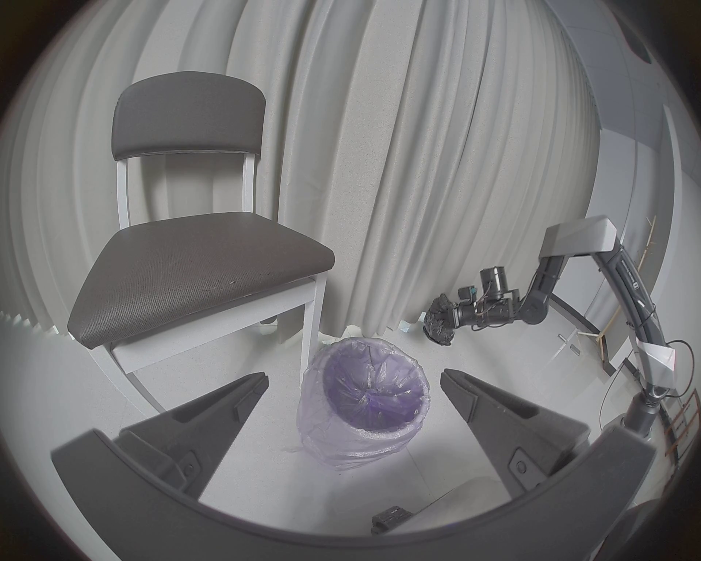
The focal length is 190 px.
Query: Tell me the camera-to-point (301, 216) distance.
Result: Approximately 44.9 centimetres
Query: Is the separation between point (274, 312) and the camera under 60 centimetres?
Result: Yes
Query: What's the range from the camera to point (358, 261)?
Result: Approximately 54.3 centimetres
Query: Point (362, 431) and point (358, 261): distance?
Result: Approximately 41.6 centimetres
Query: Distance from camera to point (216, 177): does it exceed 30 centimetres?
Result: Yes
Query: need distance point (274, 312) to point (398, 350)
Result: Approximately 29.5 centimetres
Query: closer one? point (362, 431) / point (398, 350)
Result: Point (362, 431)
